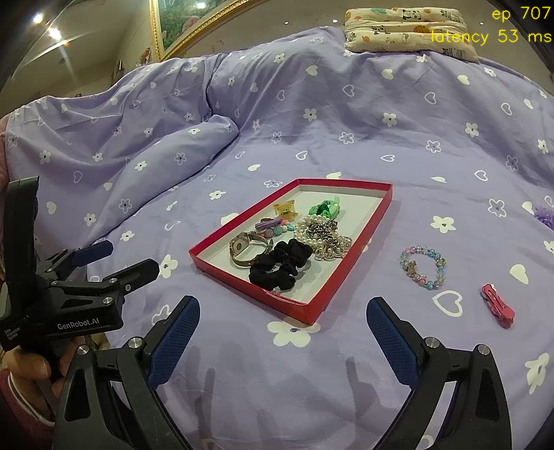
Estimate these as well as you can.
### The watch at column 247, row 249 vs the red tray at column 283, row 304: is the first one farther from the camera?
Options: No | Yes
Yes

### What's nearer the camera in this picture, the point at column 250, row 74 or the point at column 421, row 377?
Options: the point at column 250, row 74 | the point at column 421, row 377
the point at column 421, row 377

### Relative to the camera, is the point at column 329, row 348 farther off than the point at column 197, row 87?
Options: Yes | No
No

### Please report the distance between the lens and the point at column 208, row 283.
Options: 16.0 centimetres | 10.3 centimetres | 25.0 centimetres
25.0 centimetres

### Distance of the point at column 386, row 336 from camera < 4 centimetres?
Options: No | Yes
No

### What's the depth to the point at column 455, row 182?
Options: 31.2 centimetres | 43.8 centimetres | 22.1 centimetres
31.2 centimetres

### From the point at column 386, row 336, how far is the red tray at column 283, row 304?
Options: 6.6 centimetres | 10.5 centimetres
10.5 centimetres

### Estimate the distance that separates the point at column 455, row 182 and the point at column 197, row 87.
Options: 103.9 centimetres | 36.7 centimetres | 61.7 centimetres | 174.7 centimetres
103.9 centimetres

